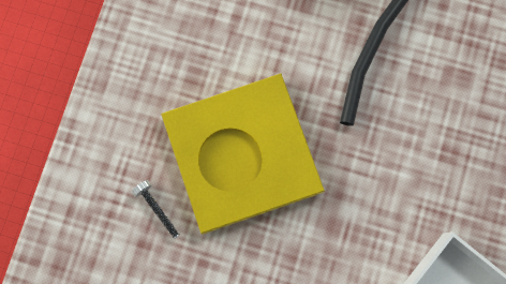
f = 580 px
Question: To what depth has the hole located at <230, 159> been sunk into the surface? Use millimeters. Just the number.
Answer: 4

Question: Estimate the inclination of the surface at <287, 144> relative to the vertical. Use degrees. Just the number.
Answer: 90

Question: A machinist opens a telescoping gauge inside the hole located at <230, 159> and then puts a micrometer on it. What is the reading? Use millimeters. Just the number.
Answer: 30

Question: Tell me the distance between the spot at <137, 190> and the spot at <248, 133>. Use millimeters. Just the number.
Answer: 58

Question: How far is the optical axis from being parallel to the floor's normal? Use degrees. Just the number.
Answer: 11

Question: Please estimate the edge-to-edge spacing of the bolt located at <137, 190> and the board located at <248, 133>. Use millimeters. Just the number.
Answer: 9

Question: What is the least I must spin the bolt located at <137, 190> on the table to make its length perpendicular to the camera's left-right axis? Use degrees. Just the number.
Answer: 40

